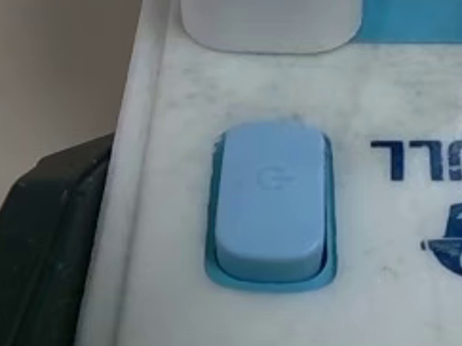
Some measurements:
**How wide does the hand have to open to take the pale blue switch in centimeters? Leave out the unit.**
1.1

